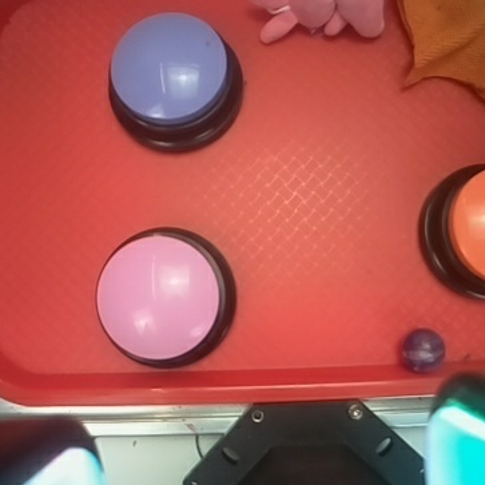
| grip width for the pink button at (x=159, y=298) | 6.4 centimetres. |
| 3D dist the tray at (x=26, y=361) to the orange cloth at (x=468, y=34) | 34.1 centimetres. |
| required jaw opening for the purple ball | 2.6 centimetres. |
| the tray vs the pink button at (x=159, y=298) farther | The tray. |
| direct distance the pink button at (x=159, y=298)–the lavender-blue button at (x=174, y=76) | 12.8 centimetres. |
